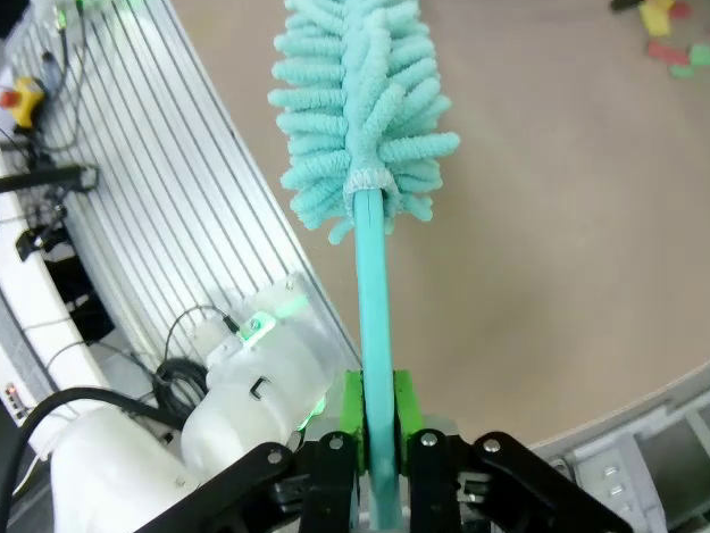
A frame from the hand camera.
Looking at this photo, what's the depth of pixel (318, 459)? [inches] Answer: roughly 3.8 in
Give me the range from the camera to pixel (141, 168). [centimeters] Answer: roughly 60.4 cm
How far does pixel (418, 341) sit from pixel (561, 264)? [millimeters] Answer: roughly 168 mm
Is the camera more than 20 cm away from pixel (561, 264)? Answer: yep
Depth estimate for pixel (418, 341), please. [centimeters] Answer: roughly 42.4 cm
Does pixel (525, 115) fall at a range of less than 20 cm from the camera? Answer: nope
